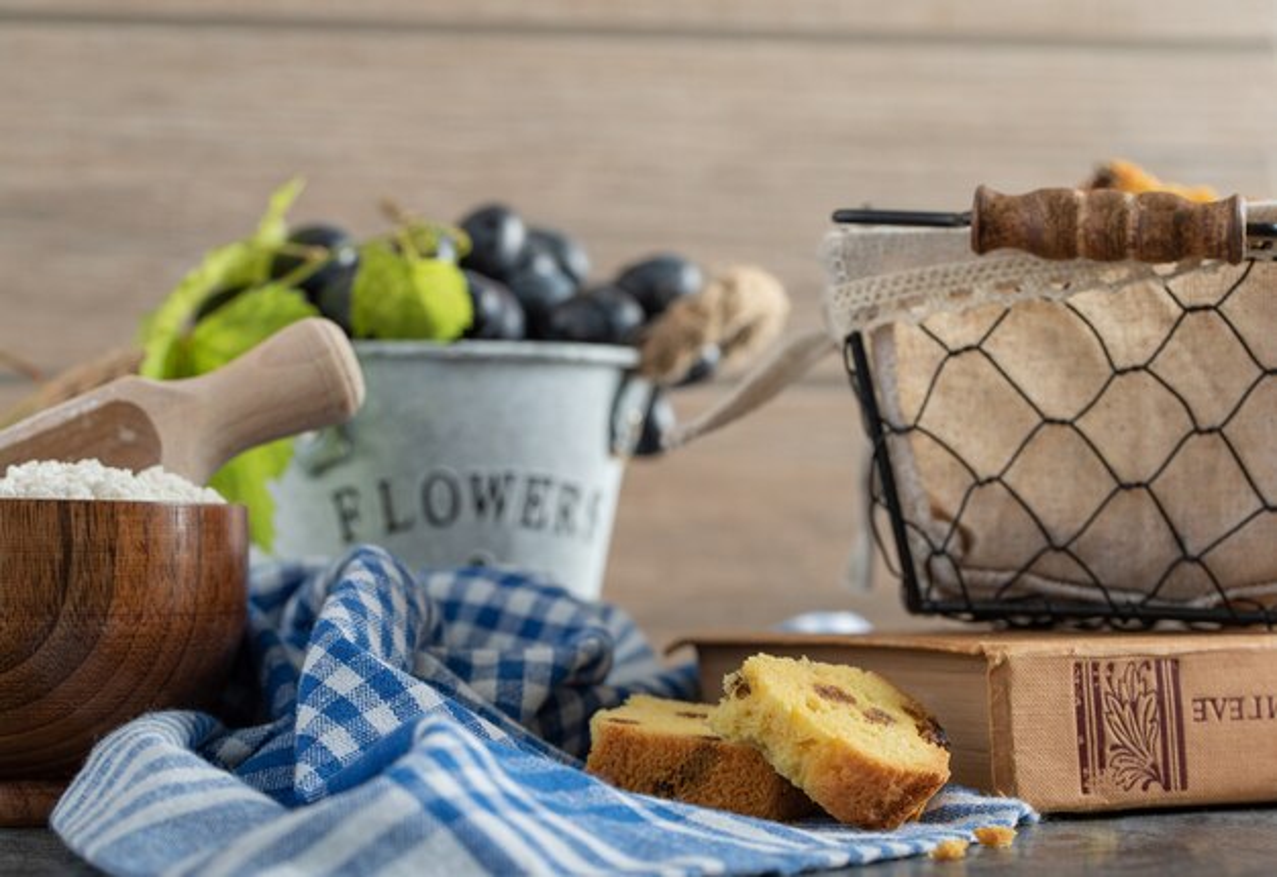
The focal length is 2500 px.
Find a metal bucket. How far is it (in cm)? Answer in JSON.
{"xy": [472, 459], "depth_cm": 93.4}
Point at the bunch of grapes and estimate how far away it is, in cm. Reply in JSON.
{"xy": [559, 284], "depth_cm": 97.7}
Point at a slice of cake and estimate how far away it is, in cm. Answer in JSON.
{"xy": [837, 737], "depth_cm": 66.7}
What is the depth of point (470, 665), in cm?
78.6
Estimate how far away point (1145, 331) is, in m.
0.756
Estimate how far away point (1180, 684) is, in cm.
71.3
